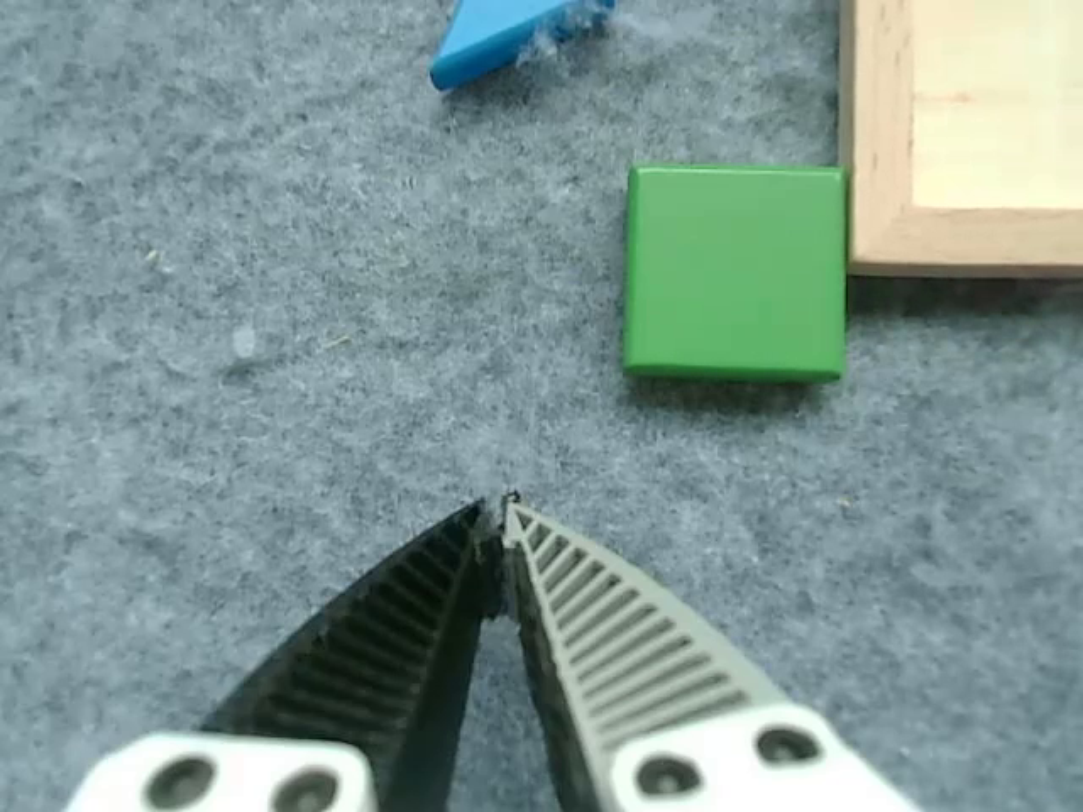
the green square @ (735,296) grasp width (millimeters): 35
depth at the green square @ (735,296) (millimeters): 124
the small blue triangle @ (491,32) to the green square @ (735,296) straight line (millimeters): 61
